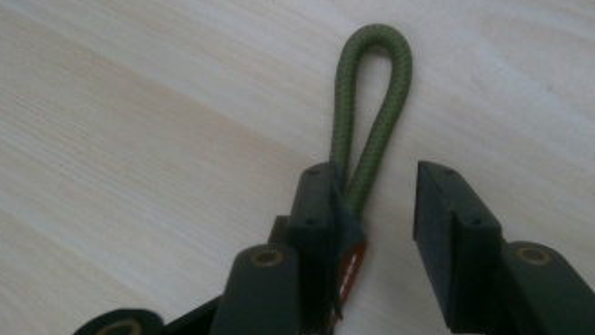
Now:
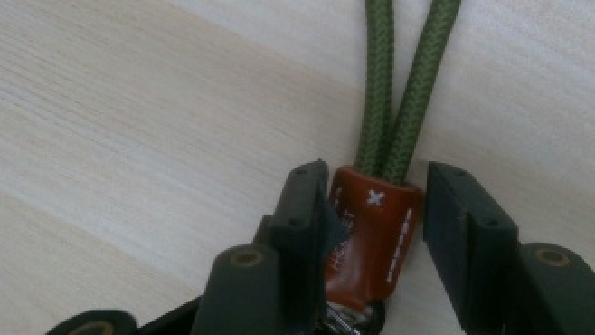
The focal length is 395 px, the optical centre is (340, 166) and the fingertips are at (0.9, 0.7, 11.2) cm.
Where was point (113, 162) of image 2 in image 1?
[127, 212]
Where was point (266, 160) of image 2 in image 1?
[244, 214]
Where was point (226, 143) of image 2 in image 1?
[214, 200]
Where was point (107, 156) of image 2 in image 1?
[123, 207]
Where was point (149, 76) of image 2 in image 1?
[159, 146]
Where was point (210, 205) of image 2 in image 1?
[198, 249]
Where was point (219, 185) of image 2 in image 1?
[207, 233]
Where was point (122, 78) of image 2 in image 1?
[139, 147]
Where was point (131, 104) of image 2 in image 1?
[144, 167]
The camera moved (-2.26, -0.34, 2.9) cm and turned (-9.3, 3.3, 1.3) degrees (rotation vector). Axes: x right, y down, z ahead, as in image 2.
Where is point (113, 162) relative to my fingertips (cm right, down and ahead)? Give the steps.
Match in image 1: (127, 212)
Lens distortion: small, but there's too little parallax to triangulate reliably
Depth by eye ≈ 12.7 cm
Right of the camera = (x − centre x) × depth ÷ focal length = (113 − 340) × 12.7 ÷ 395 = -7.3 cm
Down from the camera = (y − centre y) × depth ÷ focal length = (162 − 166) × 12.7 ÷ 395 = -0.1 cm
From the fingertips = (right, down, depth) − fingertips = (-7.3, -0.1, 12.7) − (0.9, 0.7, 11.2) = (-8.2, -0.8, 1.5) cm
Is that point where the fingertips would close? no
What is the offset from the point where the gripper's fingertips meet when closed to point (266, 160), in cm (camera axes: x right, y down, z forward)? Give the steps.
Match in image 1: (244, 214)
Lens distortion: small
Without the rotation = (244, 214) rotated by (9.3, -3.3, -1.3) degrees = (221, 152)
Shift in x = 221 − 266 = -45 px
Pixels from centre = 221 − 340 = -119 px
Depth = (focal length × move right − pixels from centre × move ahead) ÷ shift = (395 × (-2.26) − (-119) × 2.9) ÷ (-45) = (-892.7 − (-345.1)) ÷ (-45) = -547.6 ÷ (-45) = 12.2 cm
Right of the camera = (x − centre x) × depth ÷ focal length = (266 − 340) × 12.2 ÷ 395 = -2.3 cm
Down from the camera = (y − centre y) × depth ÷ focal length = (160 − 166) × 12.2 ÷ 395 = -0.2 cm
From the fingertips = (right, down, depth) − fingertips = (-2.3, -0.2, 12.2) − (0.9, 0.7, 11.2) = (-3.2, -0.9, 1.0) cm
Is that point where the fingertips would close? maybe
